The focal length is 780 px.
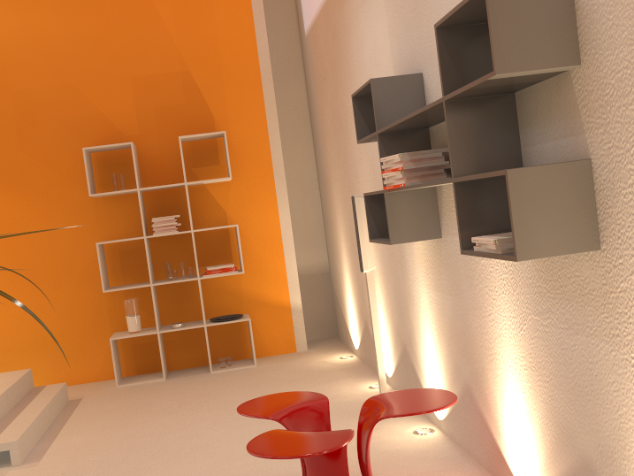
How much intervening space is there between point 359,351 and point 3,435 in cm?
286

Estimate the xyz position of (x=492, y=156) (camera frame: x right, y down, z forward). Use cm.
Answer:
(60, -28, 272)

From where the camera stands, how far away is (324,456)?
303cm

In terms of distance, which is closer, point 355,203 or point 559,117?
point 559,117

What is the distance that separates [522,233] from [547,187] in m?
0.15

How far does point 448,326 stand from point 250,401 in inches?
41.2

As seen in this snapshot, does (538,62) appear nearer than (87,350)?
Yes

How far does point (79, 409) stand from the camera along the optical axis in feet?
19.1

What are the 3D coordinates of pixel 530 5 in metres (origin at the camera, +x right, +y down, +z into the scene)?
(0.60, -0.65, 2.23)

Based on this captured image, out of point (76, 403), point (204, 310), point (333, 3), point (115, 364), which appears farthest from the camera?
point (204, 310)

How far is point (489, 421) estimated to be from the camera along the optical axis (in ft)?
11.3

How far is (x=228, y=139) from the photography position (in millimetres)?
6925

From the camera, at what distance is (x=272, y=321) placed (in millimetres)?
7015

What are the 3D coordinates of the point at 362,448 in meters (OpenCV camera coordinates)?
(0.19, 0.87, 3.24)

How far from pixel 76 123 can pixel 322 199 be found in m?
2.30

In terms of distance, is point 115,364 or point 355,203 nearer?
point 355,203

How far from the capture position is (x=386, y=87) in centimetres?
372

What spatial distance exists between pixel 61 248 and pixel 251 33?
99.0 inches

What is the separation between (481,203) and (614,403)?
79cm

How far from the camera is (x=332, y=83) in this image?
19.9 feet

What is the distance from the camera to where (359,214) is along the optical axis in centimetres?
453

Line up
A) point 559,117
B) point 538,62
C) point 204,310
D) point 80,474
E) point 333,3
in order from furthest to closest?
point 204,310, point 333,3, point 80,474, point 559,117, point 538,62

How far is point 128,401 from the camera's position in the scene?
231 inches
